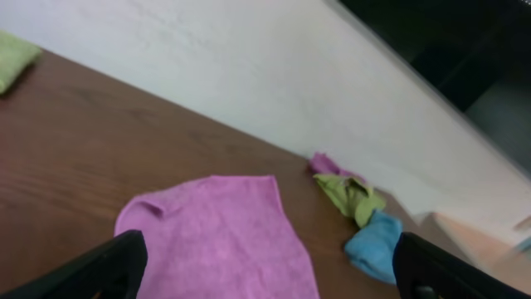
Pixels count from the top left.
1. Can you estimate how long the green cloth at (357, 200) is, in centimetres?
14.1
